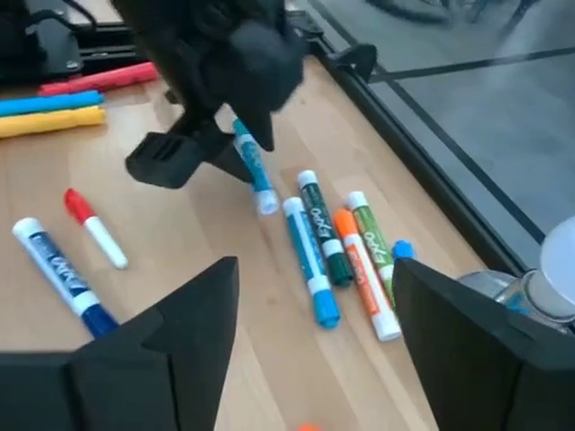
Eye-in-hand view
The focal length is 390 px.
Q1. from the fingertips, is the orange marker at x=379, y=310 under 6 in away
Return JSON.
A1. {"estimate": false}

Q2. How deep is the pink-capped marker at x=78, y=205 relative to the fingertips, in the gripper's pointing direction, in inches? Return JSON.
A2. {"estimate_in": 8.0}

Q3. The pink-capped marker at x=78, y=205 sideways from the fingers: how far, in inches? Return JSON. Positive means right.
A3. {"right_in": -6.8}

Q4. Say whether the blue marker at x=304, y=243 is less than 4 in from the pincer tips. Return JSON.
A4. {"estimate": false}

